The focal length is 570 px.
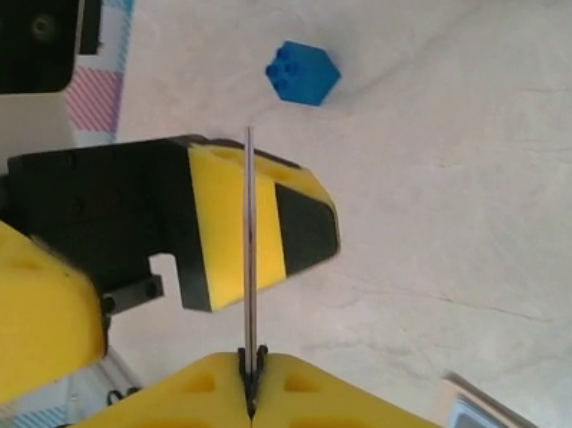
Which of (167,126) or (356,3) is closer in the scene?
(356,3)

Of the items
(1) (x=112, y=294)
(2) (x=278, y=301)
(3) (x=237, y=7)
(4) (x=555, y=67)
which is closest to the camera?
(1) (x=112, y=294)

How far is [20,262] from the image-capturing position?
99 mm

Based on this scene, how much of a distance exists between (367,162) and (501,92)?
0.104m

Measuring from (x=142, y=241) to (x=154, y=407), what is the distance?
0.134m

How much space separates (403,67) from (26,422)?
2.539 feet

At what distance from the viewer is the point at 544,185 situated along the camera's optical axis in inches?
11.90

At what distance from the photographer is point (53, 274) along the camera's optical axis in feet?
0.314

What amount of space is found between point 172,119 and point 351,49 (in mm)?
273

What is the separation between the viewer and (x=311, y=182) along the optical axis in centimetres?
17.4

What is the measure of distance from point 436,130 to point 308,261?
21.6 cm

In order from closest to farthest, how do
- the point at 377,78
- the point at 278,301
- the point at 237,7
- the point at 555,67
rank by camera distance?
1. the point at 555,67
2. the point at 377,78
3. the point at 278,301
4. the point at 237,7

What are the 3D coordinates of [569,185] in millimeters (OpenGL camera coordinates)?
(142, 15, -292)

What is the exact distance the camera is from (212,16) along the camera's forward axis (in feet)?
1.813

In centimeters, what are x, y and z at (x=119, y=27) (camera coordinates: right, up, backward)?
(-23.2, 26.0, -75.4)

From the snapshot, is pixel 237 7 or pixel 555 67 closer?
pixel 555 67

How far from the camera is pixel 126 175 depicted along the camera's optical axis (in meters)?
0.193

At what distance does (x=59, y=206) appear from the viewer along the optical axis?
173 millimetres

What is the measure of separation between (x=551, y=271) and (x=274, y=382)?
0.259m

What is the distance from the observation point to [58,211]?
0.172 meters

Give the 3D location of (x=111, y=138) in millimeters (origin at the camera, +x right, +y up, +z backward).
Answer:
(-251, 109, -786)

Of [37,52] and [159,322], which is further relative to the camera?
[159,322]

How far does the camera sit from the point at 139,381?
676mm
